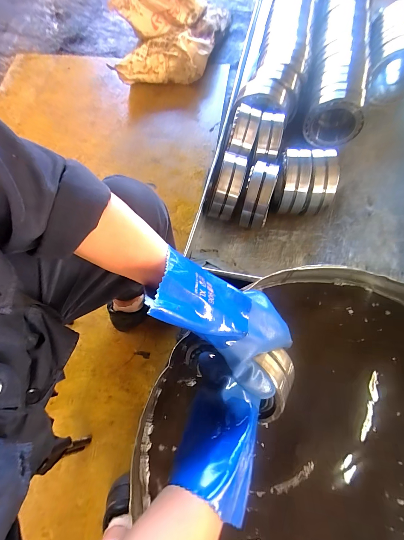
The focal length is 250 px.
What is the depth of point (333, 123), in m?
0.708
